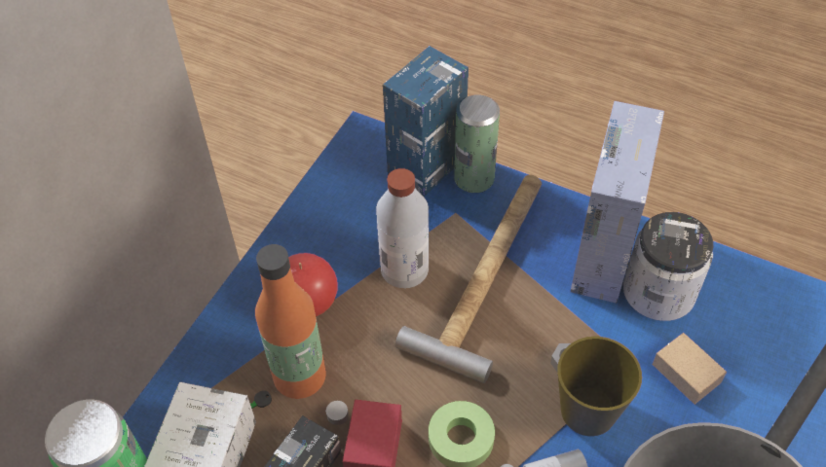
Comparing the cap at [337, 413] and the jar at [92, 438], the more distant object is the cap.
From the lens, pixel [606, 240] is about 104.6 cm away.
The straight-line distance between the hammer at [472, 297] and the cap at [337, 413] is 20.8 cm.
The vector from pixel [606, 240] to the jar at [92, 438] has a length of 56.8 cm.
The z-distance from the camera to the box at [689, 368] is 104.7 cm.
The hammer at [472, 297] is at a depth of 110.8 cm.
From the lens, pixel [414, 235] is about 106.8 cm away.
